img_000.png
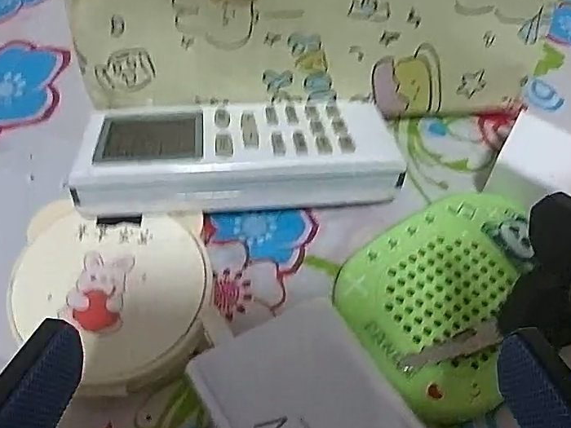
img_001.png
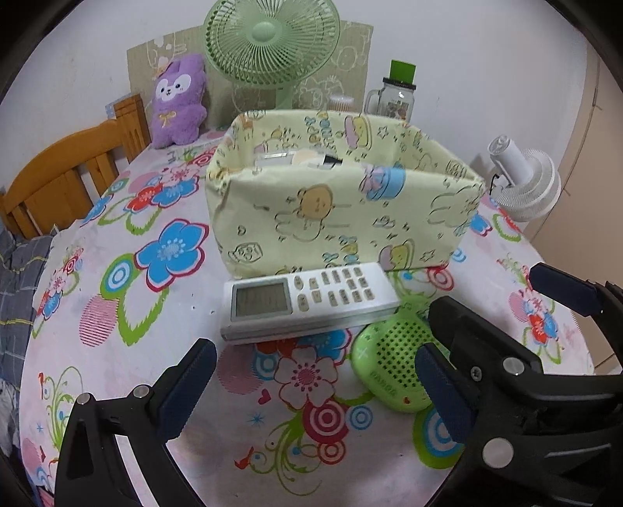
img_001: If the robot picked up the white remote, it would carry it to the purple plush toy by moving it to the left in the frame.
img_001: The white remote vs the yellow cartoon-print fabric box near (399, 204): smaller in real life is the white remote.
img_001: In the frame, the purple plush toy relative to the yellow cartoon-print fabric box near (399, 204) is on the left.
